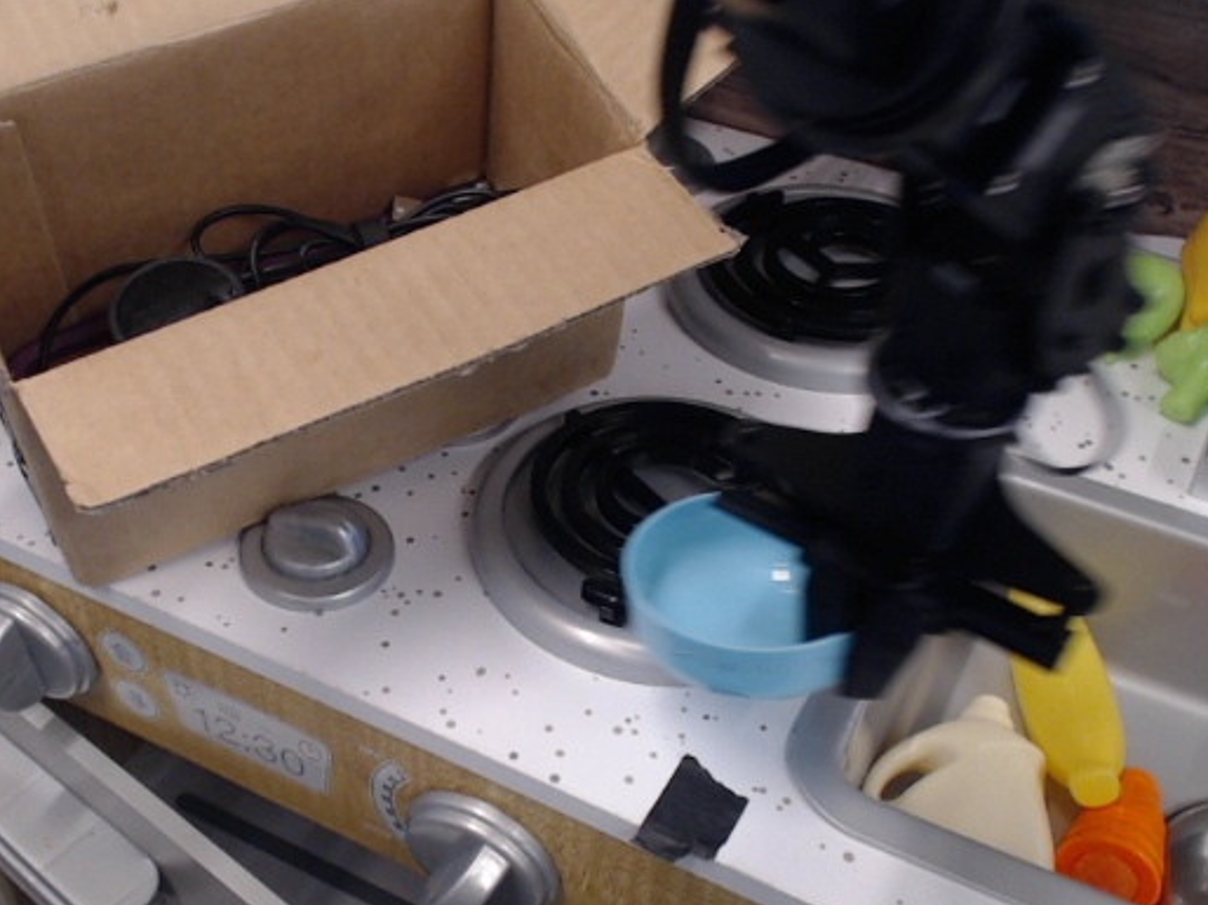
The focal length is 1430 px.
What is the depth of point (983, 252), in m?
0.316
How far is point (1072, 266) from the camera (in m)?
0.288
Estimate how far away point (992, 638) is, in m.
0.379
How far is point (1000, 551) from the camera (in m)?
0.364
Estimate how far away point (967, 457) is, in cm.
33.8
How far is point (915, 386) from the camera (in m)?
0.336
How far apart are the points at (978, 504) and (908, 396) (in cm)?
5.5
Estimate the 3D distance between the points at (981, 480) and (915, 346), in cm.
5.6
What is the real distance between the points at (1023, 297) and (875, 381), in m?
0.042
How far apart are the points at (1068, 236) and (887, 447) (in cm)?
8.1
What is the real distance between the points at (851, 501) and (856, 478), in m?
0.008
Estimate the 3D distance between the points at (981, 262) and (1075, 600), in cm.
9.3
